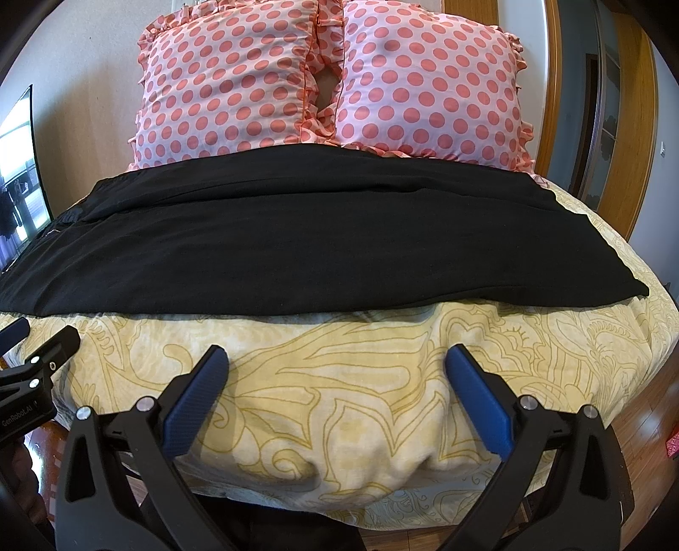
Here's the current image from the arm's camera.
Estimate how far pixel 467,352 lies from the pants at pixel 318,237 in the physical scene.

The distance is about 12.7 centimeters.

